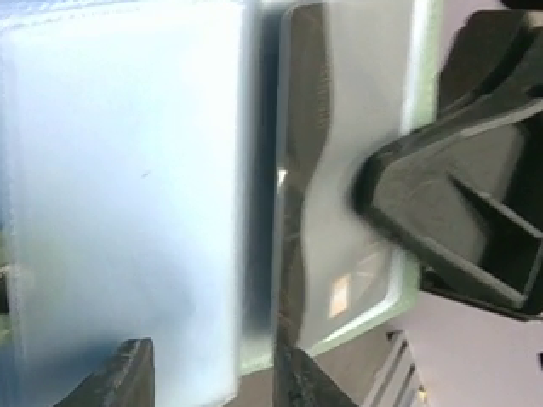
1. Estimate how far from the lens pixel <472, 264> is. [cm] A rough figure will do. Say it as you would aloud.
twenty-two centimetres
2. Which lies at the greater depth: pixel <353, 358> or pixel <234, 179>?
pixel <353, 358>
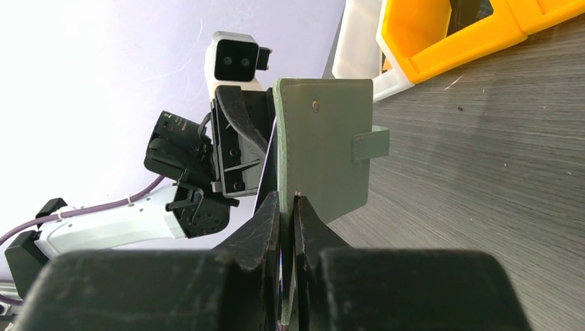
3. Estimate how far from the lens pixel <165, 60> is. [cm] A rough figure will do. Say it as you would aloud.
sixty-eight centimetres
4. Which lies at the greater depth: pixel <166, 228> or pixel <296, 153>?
pixel <166, 228>
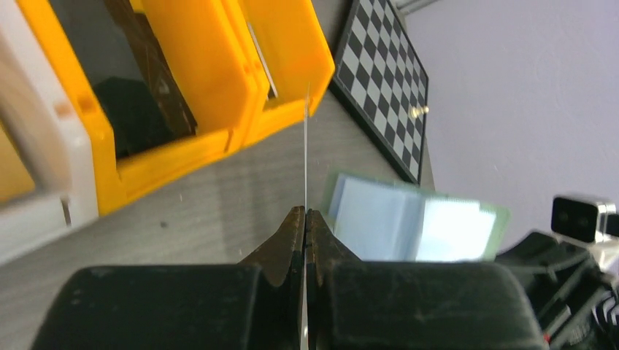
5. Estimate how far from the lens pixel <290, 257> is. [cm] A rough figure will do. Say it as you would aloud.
nine centimetres
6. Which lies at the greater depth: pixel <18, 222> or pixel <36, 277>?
pixel <36, 277>
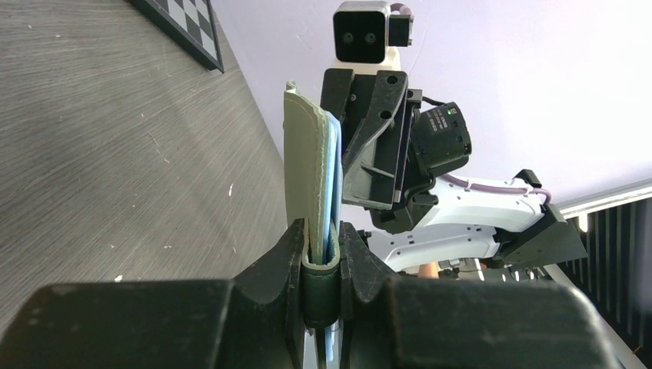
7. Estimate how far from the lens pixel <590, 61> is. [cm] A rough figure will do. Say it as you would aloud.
sixty-seven centimetres
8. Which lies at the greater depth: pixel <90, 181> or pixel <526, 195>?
pixel <526, 195>
